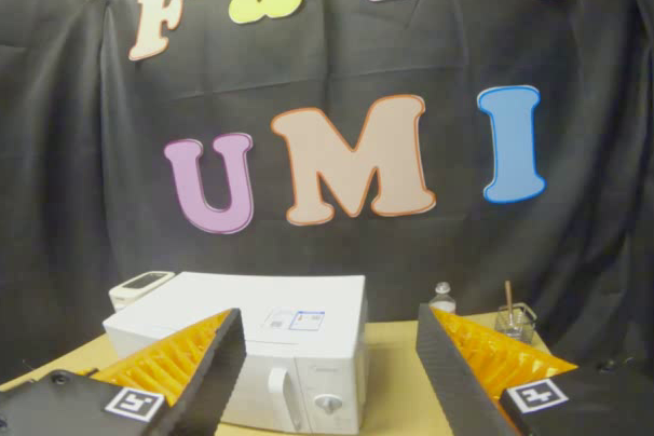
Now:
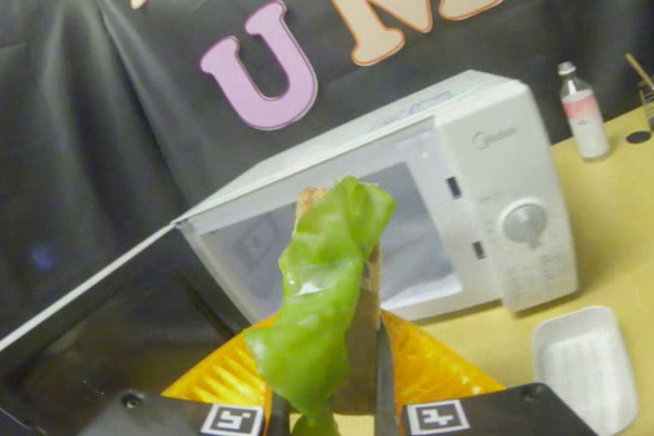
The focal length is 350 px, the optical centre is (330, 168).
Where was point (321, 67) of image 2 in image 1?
[259, 207]
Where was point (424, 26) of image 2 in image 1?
[353, 211]
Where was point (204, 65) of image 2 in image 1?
[167, 151]
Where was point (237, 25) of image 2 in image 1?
[207, 136]
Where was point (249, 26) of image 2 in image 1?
[216, 143]
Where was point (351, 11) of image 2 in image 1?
[301, 175]
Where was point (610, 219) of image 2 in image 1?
[410, 400]
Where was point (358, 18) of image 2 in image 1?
[304, 184]
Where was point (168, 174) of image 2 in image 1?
[104, 223]
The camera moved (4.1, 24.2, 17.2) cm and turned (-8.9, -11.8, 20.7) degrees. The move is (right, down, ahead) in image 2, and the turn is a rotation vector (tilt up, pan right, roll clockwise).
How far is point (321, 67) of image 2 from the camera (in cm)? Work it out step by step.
Match in image 1: (259, 207)
Lens distortion: too large to triangulate
Estimated depth ≈ 74.1 cm
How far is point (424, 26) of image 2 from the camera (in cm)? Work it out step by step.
Match in image 1: (353, 211)
Lens distortion: too large to triangulate
Estimated depth ≈ 63.1 cm
